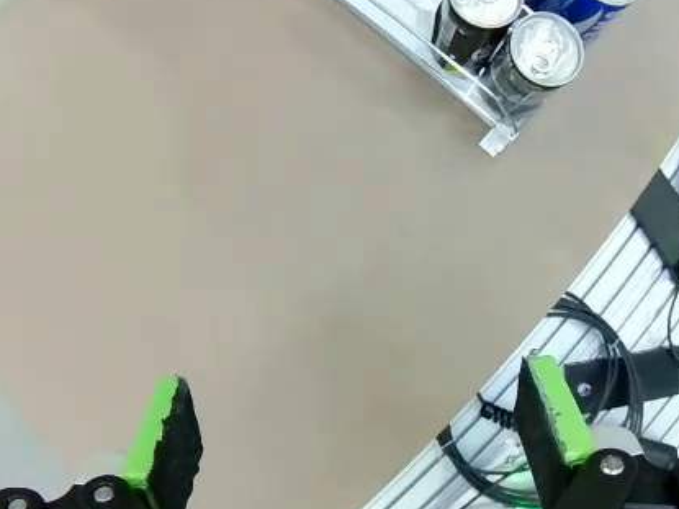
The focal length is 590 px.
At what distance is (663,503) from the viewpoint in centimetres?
8.9

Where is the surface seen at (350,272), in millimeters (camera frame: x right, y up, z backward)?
(10, -15, -494)

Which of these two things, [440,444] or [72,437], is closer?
[72,437]

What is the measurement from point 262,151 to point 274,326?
0.489 ft

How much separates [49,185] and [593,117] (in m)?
0.50

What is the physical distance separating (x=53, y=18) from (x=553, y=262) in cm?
52.1

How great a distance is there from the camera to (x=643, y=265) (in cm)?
62.4

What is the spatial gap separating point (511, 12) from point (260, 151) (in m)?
0.24

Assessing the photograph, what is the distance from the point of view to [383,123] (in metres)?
0.49

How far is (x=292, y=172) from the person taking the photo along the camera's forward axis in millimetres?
494

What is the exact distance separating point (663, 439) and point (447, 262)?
0.40 metres

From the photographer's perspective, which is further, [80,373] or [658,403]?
[658,403]

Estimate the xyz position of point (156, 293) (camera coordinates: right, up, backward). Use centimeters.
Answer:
(-16.0, -3.6, -50.2)

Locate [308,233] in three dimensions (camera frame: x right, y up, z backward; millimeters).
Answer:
(-26, 18, -495)

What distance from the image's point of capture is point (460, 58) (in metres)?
0.43

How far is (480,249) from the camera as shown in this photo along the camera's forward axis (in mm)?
490

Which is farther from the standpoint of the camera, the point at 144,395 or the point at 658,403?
the point at 658,403

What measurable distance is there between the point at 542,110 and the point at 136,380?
43.1 cm

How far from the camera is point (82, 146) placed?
1.646ft

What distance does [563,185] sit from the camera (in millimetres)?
486

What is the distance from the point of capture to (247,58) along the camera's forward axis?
0.49m
